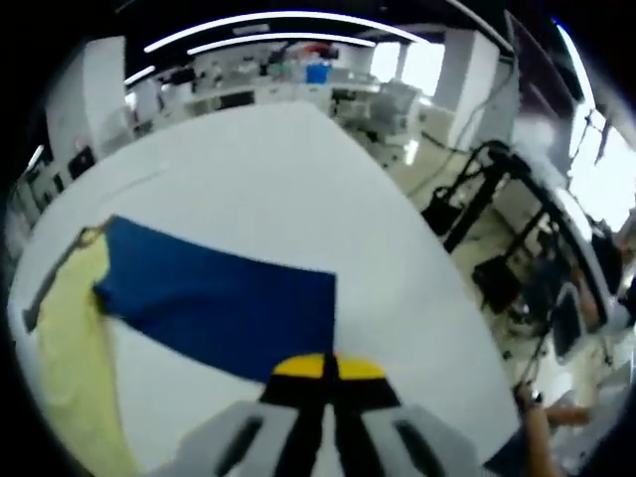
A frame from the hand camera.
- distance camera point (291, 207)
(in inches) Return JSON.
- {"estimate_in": 10.2}
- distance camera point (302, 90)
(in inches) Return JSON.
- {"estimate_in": 66.2}
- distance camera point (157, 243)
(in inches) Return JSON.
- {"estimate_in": 8.0}
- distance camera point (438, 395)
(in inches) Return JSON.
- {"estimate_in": 5.1}
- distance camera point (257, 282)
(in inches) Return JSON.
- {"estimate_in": 7.2}
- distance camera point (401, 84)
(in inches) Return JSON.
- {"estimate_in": 65.3}
